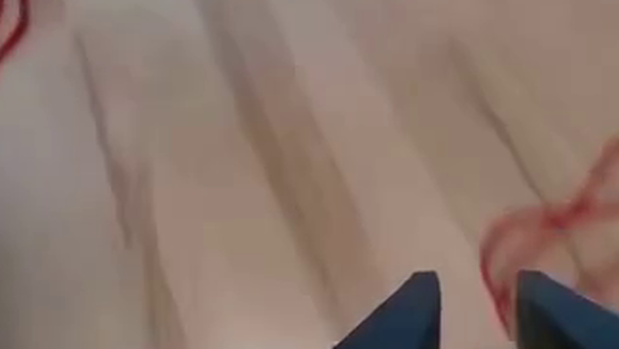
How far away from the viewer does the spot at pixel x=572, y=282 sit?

~15.7 cm.

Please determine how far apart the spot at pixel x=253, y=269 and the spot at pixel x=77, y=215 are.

~6.5 cm.

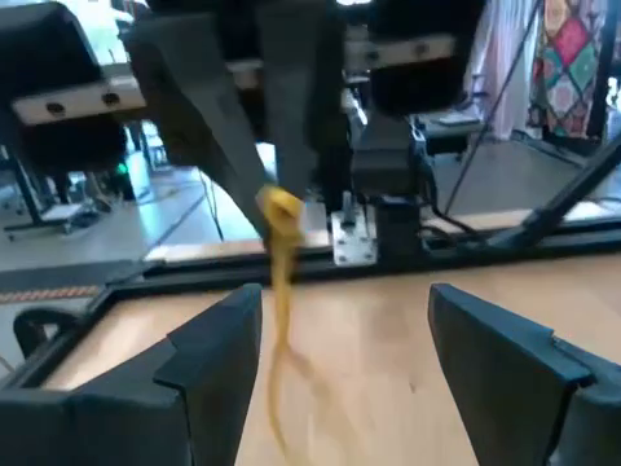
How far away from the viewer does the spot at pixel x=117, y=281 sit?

~54.7 cm.

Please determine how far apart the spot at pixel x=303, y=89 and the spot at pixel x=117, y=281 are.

~50.0 cm.

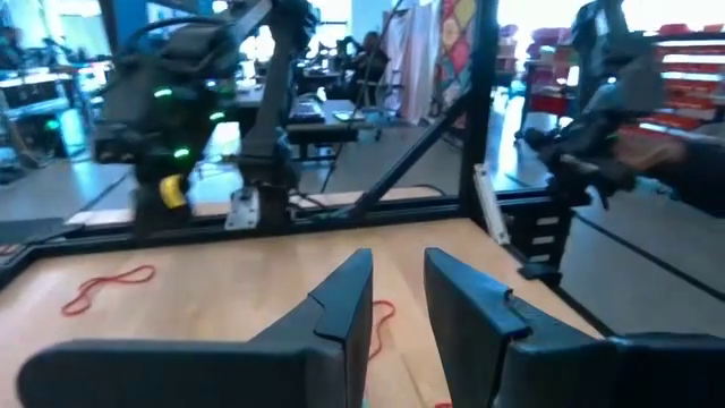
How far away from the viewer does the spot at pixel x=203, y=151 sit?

~43.9 cm.

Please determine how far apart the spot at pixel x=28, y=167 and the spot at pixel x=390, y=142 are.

~362.2 cm.

